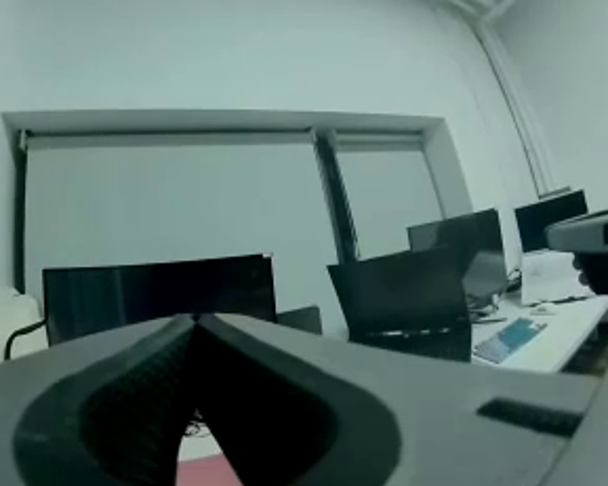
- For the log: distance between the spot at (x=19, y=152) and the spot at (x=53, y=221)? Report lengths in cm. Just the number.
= 34.9
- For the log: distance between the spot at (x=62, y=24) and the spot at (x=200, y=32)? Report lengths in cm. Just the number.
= 61.4
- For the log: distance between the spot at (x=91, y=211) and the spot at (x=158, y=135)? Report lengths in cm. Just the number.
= 41.5
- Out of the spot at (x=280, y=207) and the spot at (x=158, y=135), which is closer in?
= spot at (x=158, y=135)
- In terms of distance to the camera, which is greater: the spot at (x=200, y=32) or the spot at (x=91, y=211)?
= spot at (x=200, y=32)
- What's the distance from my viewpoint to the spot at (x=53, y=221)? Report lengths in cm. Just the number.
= 90.7
